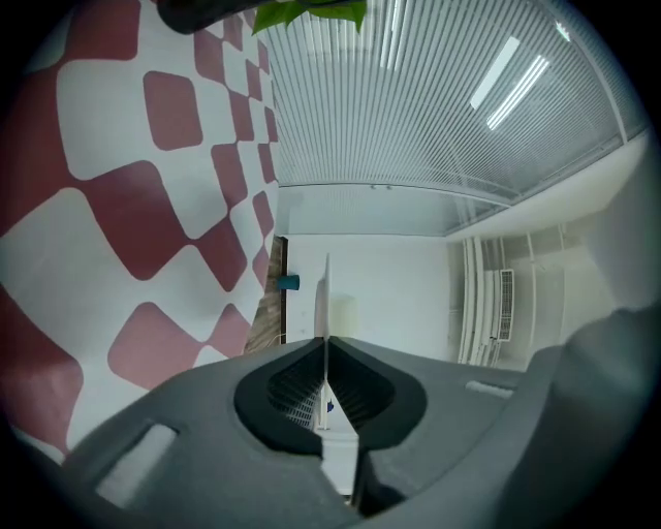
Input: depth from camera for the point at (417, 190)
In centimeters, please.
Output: It's about 92.5 centimeters away.
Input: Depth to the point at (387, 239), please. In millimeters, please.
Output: Around 2093 millimeters.
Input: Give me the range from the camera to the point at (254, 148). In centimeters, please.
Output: The point at (254, 148) sits about 23.1 centimeters away.
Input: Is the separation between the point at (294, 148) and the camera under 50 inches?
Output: Yep
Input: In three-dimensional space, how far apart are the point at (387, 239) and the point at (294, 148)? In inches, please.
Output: Estimated: 70.6 inches.
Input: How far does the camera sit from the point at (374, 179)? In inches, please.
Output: Roughly 33.5 inches from the viewpoint.
